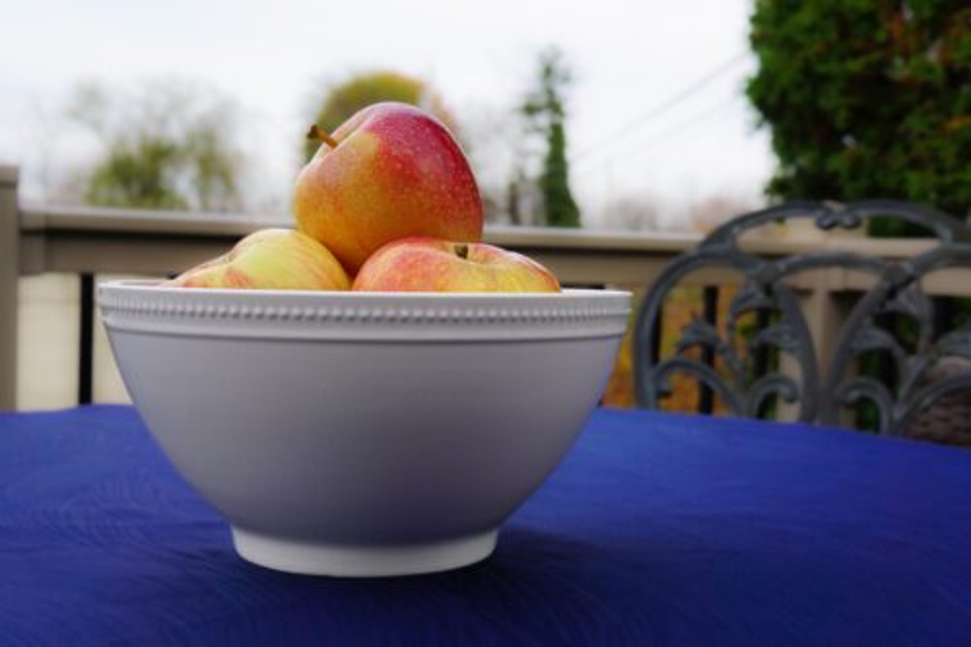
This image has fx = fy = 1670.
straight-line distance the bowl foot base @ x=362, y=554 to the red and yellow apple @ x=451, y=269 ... 13 centimeters
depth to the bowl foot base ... 73 centimeters
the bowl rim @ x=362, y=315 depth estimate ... 67 centimeters
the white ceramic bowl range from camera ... 68 centimeters
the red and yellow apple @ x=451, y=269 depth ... 72 centimeters
